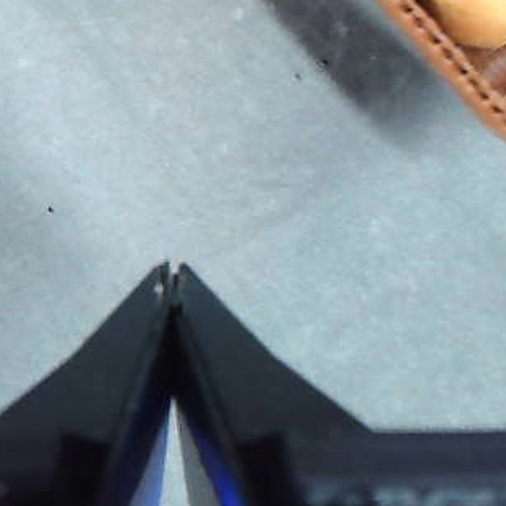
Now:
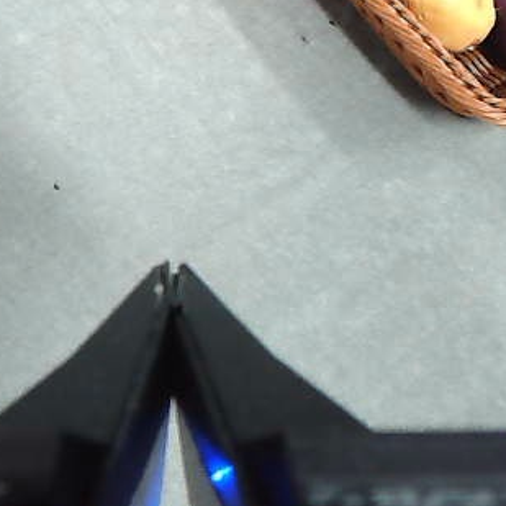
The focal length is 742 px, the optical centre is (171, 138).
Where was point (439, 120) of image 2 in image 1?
[427, 163]
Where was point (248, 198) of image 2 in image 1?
[238, 229]
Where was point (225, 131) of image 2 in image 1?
[218, 162]
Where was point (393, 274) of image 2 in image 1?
[377, 309]
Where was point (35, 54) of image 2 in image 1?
[36, 79]
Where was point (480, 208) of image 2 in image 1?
[464, 249]
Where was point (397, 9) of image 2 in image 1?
moved
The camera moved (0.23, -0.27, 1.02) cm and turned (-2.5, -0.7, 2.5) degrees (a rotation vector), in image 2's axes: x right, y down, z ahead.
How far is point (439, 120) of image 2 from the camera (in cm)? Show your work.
In image 1: (427, 163)
Lens distortion: small
Without the rotation = (427, 163) rotated by (2.5, 0.7, -2.5) degrees = (437, 119)
Parallax in x = 437 - 439 = -2 px, too small to triangulate
Depth by eye ≈ 47.1 cm
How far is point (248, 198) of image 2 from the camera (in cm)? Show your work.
In image 1: (238, 229)
Lens distortion: small
Without the rotation = (238, 229) rotated by (2.5, 0.7, -2.5) degrees = (250, 193)
Parallax in y = 193 - 198 = -5 px, too small to triangulate
Depth by eye ≈ 43.7 cm
